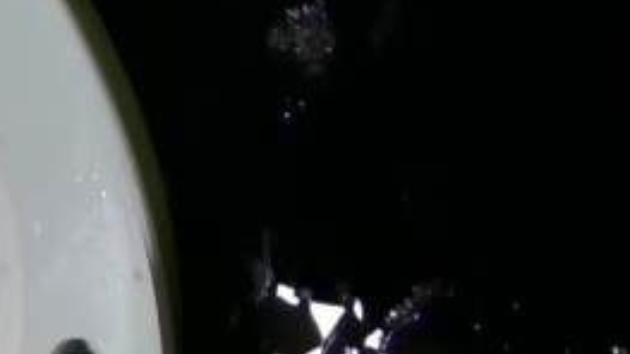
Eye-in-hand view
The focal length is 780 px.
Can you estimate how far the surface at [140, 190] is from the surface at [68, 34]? 2.3 centimeters
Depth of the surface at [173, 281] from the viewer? 10.8 centimeters
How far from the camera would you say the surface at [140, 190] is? 10.1 centimeters
